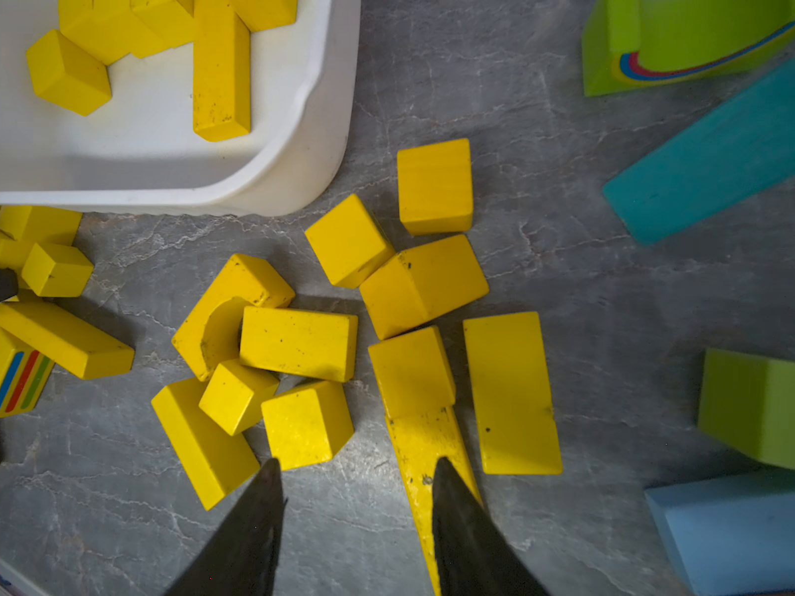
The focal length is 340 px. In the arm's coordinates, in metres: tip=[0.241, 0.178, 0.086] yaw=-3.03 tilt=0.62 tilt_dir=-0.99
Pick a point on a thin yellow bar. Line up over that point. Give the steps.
Thin yellow bar: pixel (416, 443)
Where the gripper would land: (396, 421)
Offset right in the image ≈ 0.009 m
Offset up in the image ≈ -0.008 m
Image right, in the arm's axes = (cos(yaw), sin(yaw)) = (cos(-3.03), sin(-3.03)) = (-0.994, -0.111)
Image up, in the arm's axes = (-sin(yaw), cos(yaw)) = (0.111, -0.994)
Move = offset right * image right + offset up * image up = 0.009 * (-0.994, -0.111) + (-0.008) * (0.111, -0.994) = (-0.010, 0.007) m
Target = tip + move = (0.241, 0.178) + (-0.010, 0.007) = (0.231, 0.185) m
Length of the move = sqrt((-0.010)^2 + 0.007^2) = 0.012 m
Lined up before the move (within 0.02 m)? 0.012 < 0.02, so yes
